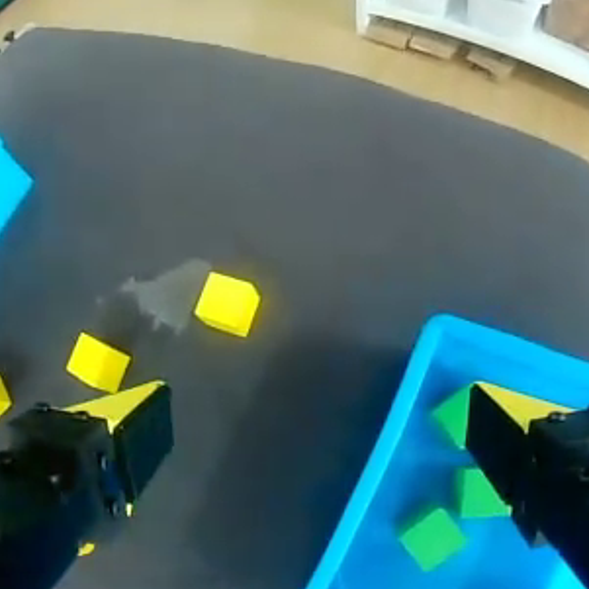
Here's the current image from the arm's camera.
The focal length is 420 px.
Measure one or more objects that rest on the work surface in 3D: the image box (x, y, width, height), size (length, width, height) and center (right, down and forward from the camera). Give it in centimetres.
yellow cube: [194, 272, 66, 65]; [3.4, 3.4, 2.9]; [-4.1, 1.0, 27.4] cm

